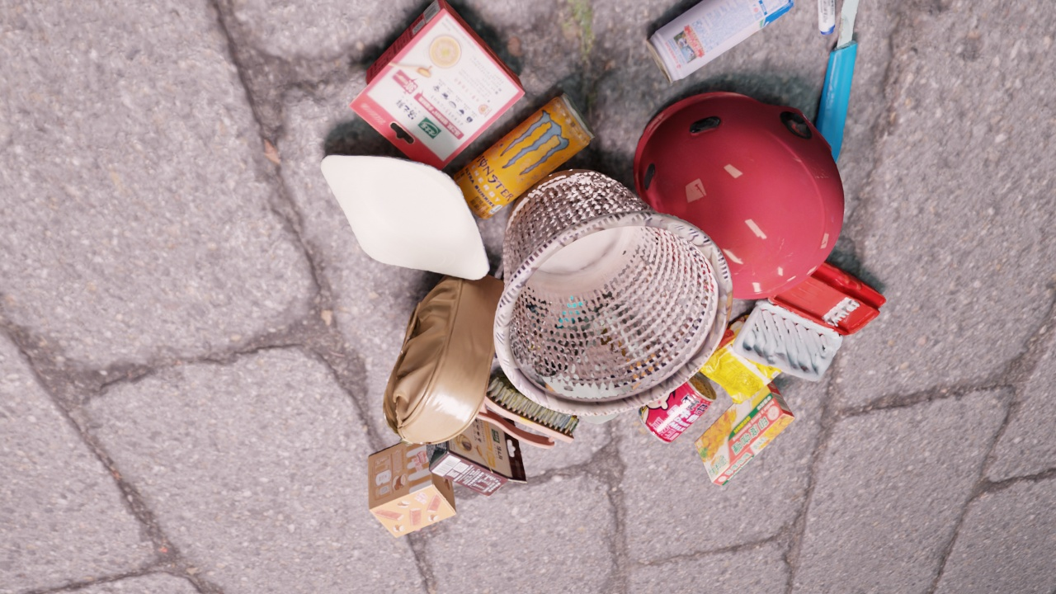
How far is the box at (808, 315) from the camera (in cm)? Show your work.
Opposite edges: (846, 272), (762, 364)
Real span ≈ 16.2 cm
Span in pixels = √((846 - 762)² + (364 - 272)²) = 125 px
Focal length ≈ 760 px
Depth = focal length × real span / span in pixels = 760 × 16.2 / 125 = 98.5 cm
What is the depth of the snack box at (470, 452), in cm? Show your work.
Opposite edges: (429, 458), (522, 458)
Real span ≈ 12.2 cm
Span in pixels = 522 - 429 = 93 px
Depth = focal length × real span / span in pixels = 760 × 12.2 / 93 = 99.7 cm
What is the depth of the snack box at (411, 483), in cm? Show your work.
Opposite edges: (402, 442), (402, 535)
Real span ≈ 12.8 cm
Span in pixels = 535 - 442 = 93 px
Depth = focal length × real span / span in pixels = 760 × 12.8 / 93 = 104.6 cm
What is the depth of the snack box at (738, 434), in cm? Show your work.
Opposite edges: (704, 467), (782, 396)
Real span ≈ 15.3 cm
Span in pixels = √((782 - 704)² + (467 - 396)²) = 105 px
Depth = focal length × real span / span in pixels = 760 × 15.3 / 105 = 110.7 cm
